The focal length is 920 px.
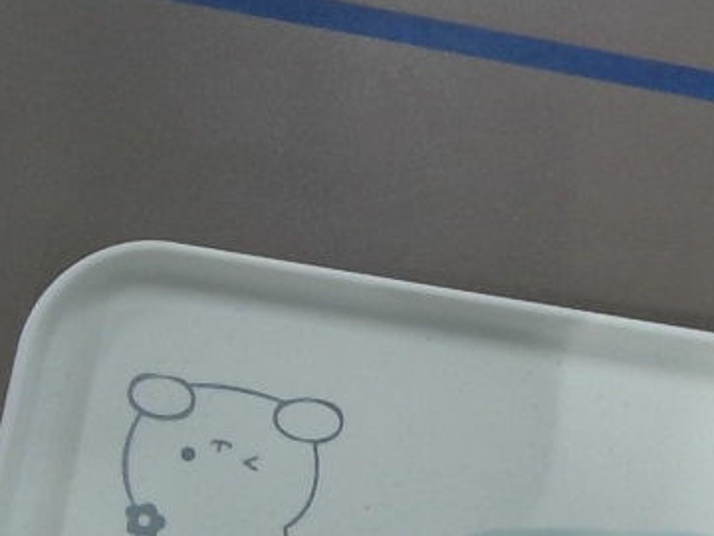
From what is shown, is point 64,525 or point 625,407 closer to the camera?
point 64,525

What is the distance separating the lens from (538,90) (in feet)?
0.893

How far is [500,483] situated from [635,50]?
134 millimetres

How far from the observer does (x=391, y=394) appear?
0.252 metres

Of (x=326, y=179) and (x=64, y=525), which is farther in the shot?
(x=326, y=179)

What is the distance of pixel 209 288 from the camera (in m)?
0.250

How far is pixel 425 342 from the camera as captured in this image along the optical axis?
25.6 cm

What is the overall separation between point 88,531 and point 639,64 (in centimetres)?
20.5

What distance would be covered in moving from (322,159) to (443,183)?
36 mm

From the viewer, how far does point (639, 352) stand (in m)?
0.262

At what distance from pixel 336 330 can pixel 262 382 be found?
0.024 meters

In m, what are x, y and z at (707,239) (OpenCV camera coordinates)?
(0.102, -0.009, 0.272)

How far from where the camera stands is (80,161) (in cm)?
25.3

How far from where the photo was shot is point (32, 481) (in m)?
0.237

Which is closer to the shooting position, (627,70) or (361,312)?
(361,312)

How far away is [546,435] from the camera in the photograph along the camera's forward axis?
0.256m

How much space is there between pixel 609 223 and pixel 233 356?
0.377ft

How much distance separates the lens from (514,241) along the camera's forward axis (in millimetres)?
265

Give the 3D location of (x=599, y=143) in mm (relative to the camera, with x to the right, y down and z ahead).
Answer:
(71, -37, 272)

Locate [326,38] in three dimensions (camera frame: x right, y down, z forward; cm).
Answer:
(-0.9, -6.7, 26.7)

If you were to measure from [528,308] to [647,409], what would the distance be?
0.043 metres
